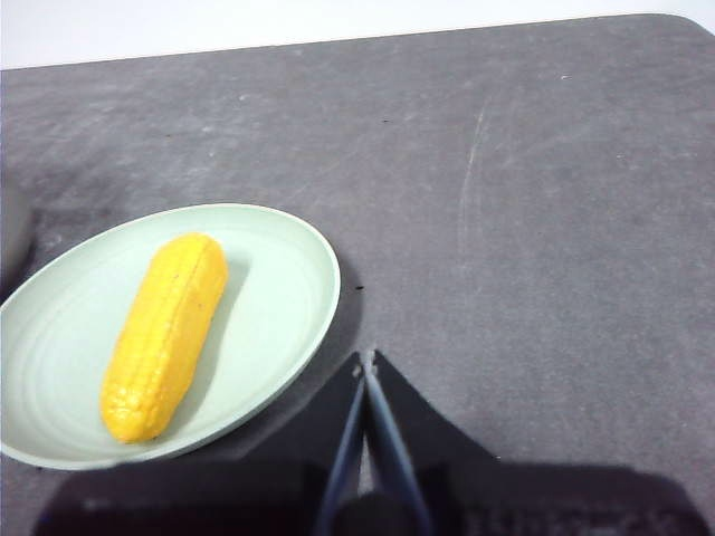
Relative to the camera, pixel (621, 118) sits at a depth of 45.0 centimetres.
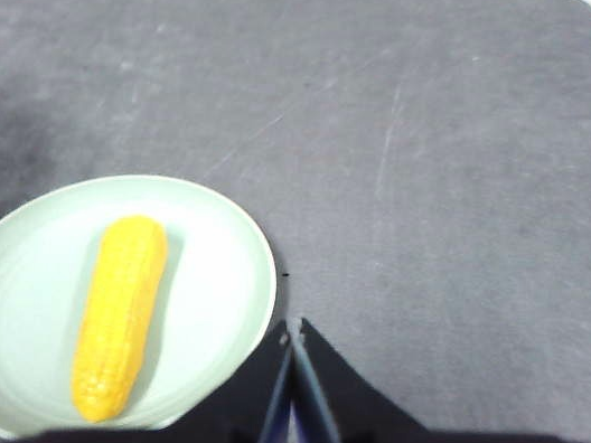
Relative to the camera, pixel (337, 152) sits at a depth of 45.2 centimetres.
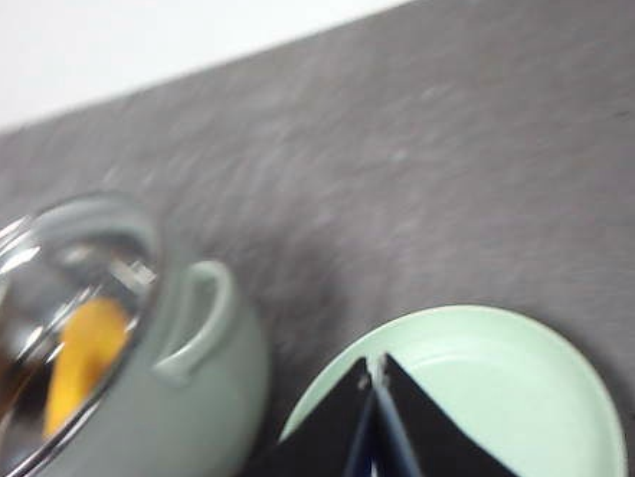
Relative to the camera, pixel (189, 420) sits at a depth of 37.0 centimetres.
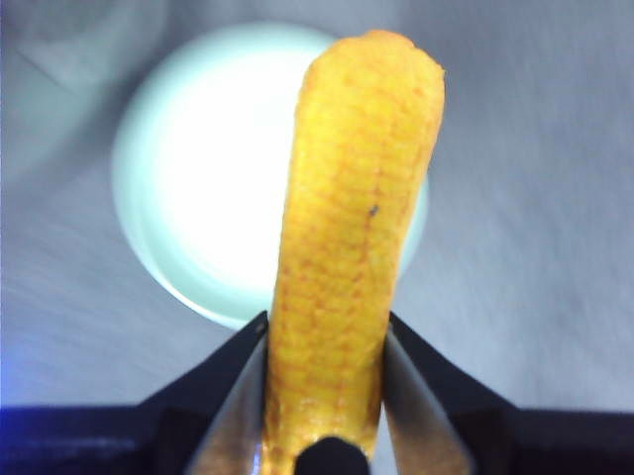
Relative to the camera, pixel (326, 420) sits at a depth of 10.8 centimetres.
